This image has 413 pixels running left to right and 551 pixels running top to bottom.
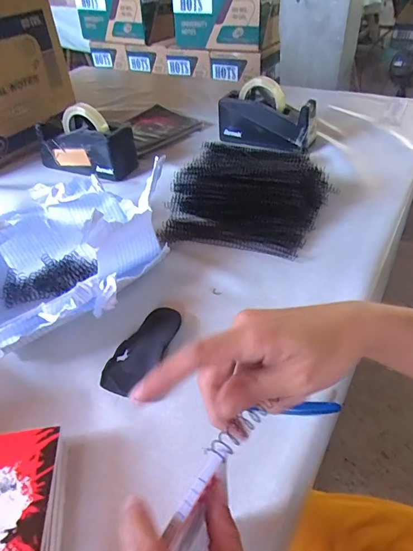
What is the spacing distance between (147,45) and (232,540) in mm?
2035

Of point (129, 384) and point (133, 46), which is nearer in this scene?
point (129, 384)

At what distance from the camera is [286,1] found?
1.45m

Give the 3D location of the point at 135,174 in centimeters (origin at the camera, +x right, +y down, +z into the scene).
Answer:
(-14.2, -20.2, 77.9)

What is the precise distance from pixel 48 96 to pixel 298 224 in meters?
0.61

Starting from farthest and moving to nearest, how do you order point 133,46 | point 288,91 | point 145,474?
point 133,46, point 288,91, point 145,474

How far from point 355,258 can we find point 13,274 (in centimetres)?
47.7

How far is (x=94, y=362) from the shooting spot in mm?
448

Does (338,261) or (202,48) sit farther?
(202,48)

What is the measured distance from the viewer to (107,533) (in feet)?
1.05

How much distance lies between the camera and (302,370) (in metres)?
0.22

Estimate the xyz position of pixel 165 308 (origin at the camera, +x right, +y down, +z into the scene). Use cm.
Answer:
(-5.1, 4.0, 48.4)

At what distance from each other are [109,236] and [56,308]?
0.11 m

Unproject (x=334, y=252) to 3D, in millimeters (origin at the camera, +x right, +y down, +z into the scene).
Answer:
(183, -33, 559)

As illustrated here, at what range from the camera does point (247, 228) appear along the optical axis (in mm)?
594

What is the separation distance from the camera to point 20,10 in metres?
0.79

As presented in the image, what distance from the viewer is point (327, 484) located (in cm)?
108.8

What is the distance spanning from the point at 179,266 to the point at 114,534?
335mm

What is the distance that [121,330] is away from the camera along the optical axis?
0.48 m

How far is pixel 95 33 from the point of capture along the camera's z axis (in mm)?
1887

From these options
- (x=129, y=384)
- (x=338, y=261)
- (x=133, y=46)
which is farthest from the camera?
(x=133, y=46)

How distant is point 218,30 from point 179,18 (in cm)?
18.6

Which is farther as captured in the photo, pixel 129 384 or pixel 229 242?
pixel 229 242
